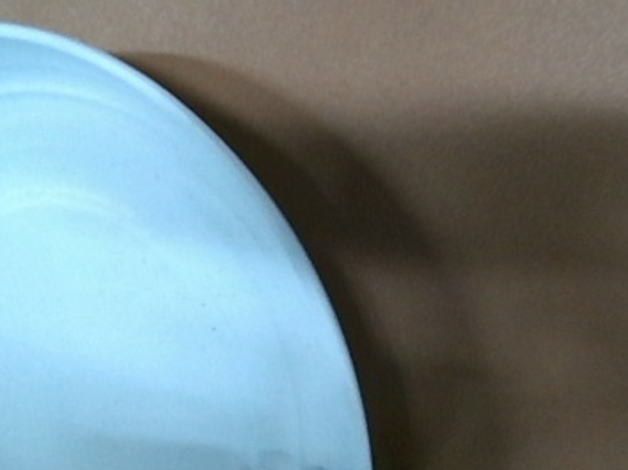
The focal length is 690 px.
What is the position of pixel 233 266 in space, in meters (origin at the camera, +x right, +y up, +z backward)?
(-0.019, -0.008, -0.163)

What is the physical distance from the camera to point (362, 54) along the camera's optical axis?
0.152 m

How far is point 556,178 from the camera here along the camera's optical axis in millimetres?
138

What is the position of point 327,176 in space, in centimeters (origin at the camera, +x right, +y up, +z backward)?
(0.3, 1.3, -16.0)

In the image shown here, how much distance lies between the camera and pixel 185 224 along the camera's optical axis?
0.166 metres

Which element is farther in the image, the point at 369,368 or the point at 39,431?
the point at 39,431

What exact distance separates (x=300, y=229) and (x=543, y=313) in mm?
59

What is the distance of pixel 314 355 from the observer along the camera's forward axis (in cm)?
15.5

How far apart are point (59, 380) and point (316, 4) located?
0.122 metres

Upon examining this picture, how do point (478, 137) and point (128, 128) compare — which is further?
point (128, 128)

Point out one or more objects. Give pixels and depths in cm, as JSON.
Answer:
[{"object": "blue plate", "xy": [41, 348], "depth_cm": 19.4}]

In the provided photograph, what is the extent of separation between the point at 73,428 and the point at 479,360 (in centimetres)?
11.5

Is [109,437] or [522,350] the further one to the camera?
[109,437]

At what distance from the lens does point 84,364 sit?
0.189 meters

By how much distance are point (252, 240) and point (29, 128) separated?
0.222 feet

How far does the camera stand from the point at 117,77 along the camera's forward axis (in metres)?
0.150

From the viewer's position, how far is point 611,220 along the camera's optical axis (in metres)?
0.134

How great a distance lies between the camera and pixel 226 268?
0.164 meters
